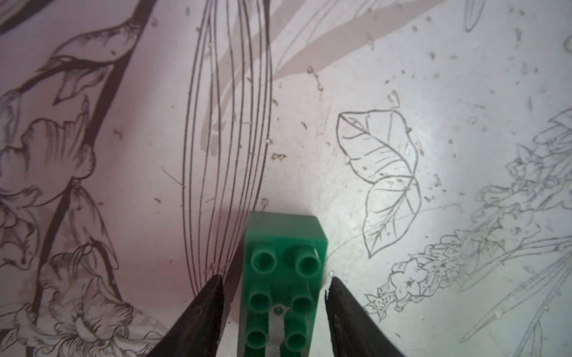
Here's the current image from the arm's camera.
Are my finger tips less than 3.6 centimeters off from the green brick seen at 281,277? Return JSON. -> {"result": true}
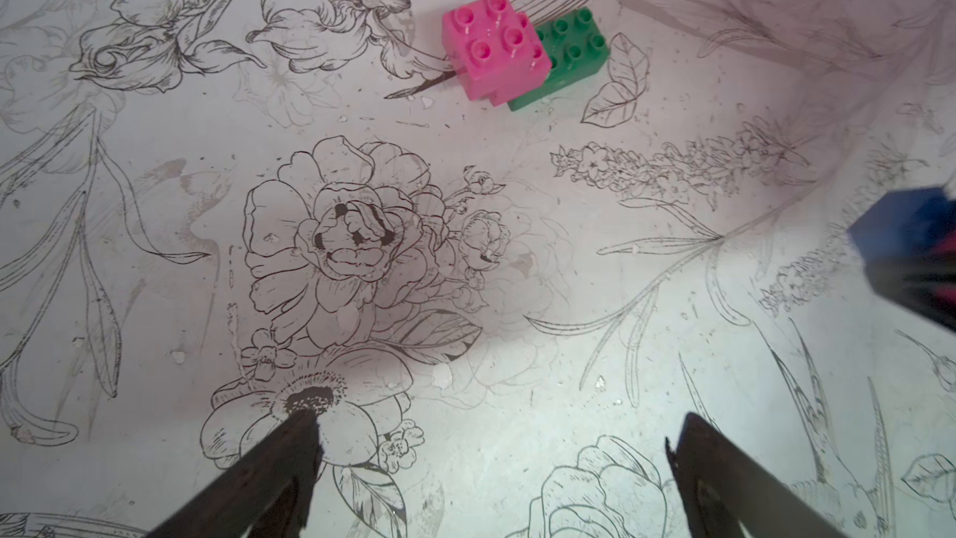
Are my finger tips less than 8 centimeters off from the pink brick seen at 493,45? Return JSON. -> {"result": false}
